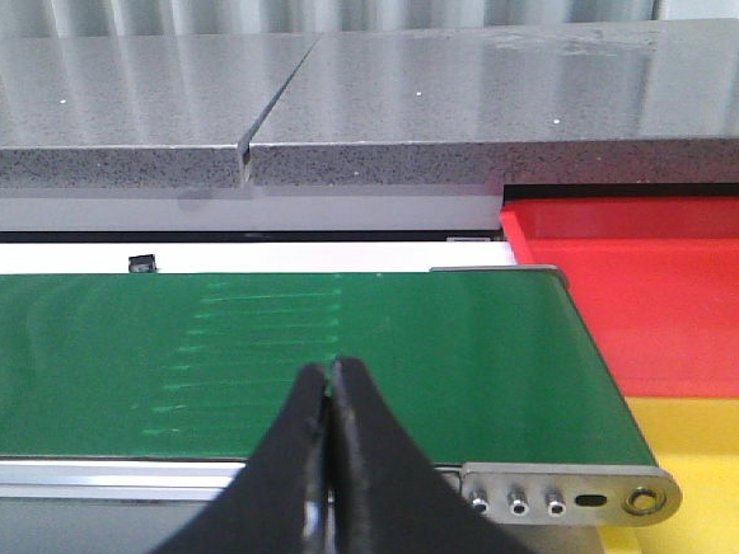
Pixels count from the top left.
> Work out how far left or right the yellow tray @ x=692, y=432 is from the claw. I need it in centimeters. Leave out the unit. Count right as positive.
+18
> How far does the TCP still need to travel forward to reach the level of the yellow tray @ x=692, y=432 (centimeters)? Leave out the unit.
17
